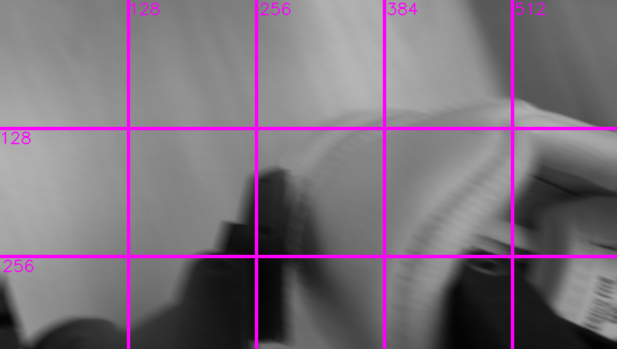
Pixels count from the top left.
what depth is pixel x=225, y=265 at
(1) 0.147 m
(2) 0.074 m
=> 2
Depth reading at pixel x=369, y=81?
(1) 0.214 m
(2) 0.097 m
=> 1
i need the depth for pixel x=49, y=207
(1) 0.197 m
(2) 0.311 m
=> 1
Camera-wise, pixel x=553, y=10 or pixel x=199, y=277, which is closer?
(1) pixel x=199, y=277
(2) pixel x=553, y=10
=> 1
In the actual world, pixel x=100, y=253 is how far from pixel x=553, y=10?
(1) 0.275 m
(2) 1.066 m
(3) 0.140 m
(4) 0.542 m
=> 1
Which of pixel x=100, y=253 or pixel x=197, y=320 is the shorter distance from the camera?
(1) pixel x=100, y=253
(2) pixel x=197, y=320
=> 2
